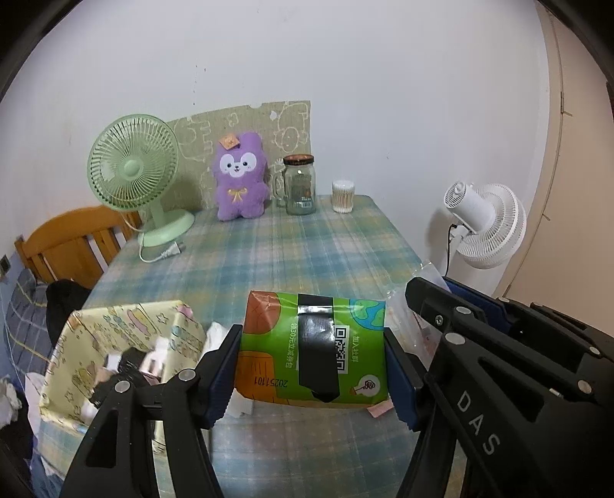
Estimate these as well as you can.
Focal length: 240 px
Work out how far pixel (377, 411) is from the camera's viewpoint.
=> About 207 mm
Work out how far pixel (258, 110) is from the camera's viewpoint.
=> About 495 mm
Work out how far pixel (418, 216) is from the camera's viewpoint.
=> About 751 mm
